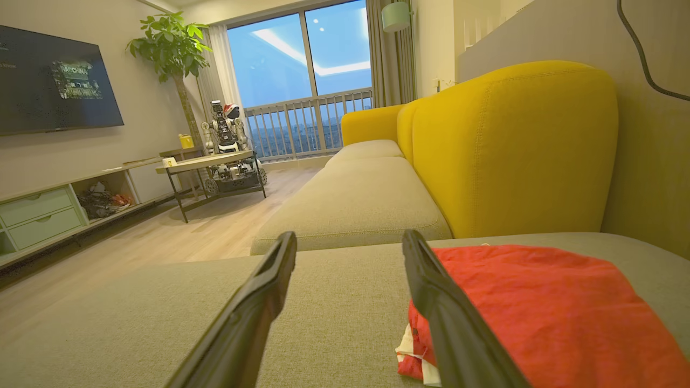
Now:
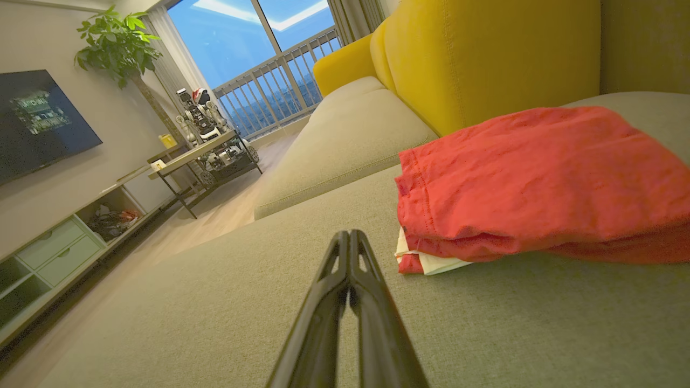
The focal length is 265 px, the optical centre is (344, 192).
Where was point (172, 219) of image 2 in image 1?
[163, 215]
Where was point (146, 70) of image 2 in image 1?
[190, 74]
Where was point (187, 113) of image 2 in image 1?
[214, 122]
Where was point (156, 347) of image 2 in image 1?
[124, 374]
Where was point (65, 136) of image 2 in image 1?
[91, 108]
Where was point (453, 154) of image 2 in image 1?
[472, 271]
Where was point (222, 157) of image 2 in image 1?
[232, 171]
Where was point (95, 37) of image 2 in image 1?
[154, 32]
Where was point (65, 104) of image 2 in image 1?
[103, 80]
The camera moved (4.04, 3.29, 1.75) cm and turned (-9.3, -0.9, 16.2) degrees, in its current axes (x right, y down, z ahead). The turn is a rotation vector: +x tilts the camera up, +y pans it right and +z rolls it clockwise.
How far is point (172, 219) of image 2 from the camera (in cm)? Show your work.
Same point in image 1: (163, 215)
Lens distortion: small
With the camera's turn undone = (163, 215) rotated by (9.3, 0.9, -16.2) degrees = (179, 220)
Parallax in x = 179 - 172 = 7 px, too small to triangulate
Estimated depth ≈ 223.2 cm
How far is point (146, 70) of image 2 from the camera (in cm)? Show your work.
Same point in image 1: (190, 74)
Lens distortion: small
With the camera's turn undone = (190, 74) rotated by (9.3, 0.9, -16.2) degrees = (149, 73)
Parallax in x = 149 - 146 = 3 px, too small to triangulate
Estimated depth ≈ 286.6 cm
